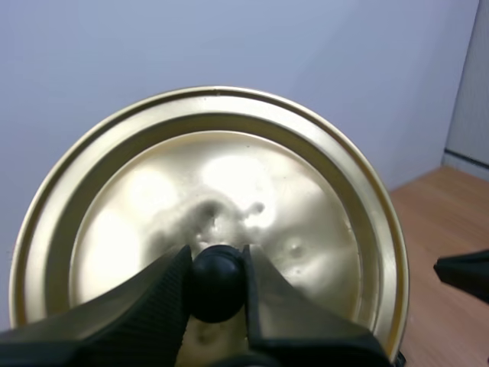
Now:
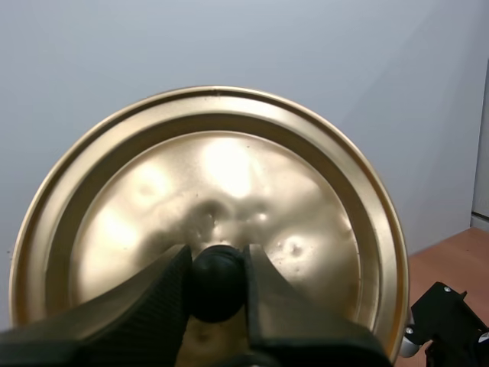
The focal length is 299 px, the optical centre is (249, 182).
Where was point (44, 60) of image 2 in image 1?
out of view
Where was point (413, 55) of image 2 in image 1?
out of view
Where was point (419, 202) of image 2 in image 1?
[399, 140]
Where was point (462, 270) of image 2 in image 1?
[435, 207]
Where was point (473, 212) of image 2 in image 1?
[446, 151]
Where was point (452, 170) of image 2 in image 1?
[433, 106]
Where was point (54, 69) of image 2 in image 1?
out of view
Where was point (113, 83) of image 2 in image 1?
out of view
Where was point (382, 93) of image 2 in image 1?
[370, 12]
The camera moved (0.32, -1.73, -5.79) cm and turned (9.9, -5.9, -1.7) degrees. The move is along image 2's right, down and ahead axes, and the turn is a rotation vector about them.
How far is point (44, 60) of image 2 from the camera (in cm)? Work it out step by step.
Same point in image 1: out of view, so can't triangulate
Depth ≈ 33.8 cm
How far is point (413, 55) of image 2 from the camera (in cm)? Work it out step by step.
Same point in image 1: out of view, so can't triangulate
Depth ≈ 52.7 cm
